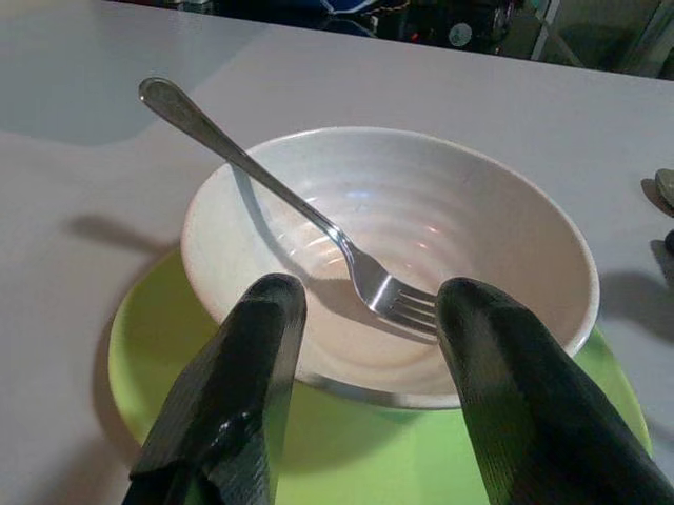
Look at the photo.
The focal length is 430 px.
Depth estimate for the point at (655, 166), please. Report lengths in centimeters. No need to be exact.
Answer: Around 38cm
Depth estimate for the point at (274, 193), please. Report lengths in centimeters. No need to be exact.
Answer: Around 19cm
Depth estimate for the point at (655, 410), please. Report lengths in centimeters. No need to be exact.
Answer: Around 20cm
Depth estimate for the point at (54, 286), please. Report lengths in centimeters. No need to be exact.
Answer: Around 22cm
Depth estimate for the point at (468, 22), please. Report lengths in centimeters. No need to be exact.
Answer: Around 89cm
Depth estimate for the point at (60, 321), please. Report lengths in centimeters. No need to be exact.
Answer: Around 21cm
